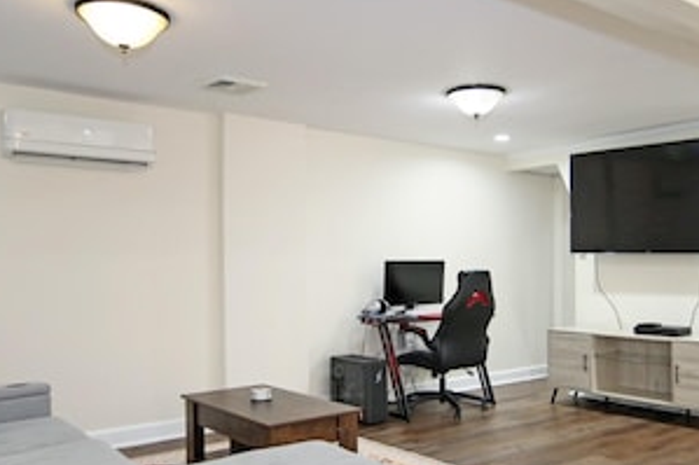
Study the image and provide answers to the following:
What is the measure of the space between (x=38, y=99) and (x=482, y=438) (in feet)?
11.4

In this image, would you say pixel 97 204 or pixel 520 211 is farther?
pixel 520 211

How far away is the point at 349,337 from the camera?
5.70 metres

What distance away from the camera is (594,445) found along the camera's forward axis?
421 centimetres

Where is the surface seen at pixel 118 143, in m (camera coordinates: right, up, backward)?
(-1.41, 0.53, -4.56)

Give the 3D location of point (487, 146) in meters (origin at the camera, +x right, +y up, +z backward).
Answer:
(1.26, 0.76, -6.27)

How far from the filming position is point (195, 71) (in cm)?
401

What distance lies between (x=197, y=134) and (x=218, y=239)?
737mm

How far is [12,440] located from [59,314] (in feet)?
5.08

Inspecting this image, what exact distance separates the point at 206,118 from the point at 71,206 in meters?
1.11

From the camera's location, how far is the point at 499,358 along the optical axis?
659 cm

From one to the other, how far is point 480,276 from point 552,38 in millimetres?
2219

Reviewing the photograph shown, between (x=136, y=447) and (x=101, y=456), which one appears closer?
(x=101, y=456)

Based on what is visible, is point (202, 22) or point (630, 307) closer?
point (202, 22)

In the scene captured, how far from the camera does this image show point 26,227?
173 inches

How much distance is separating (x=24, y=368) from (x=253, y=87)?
2156 millimetres

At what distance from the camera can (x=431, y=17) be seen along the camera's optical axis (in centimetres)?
306

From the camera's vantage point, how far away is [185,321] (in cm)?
492

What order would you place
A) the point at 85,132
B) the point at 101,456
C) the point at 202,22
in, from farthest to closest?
the point at 85,132
the point at 202,22
the point at 101,456

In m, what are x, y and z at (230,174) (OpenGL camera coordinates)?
(-0.81, 0.39, -5.06)

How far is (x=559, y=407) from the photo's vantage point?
5.36m

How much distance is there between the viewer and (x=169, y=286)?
487 centimetres

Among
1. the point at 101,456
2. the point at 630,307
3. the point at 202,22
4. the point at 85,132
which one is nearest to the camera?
the point at 101,456
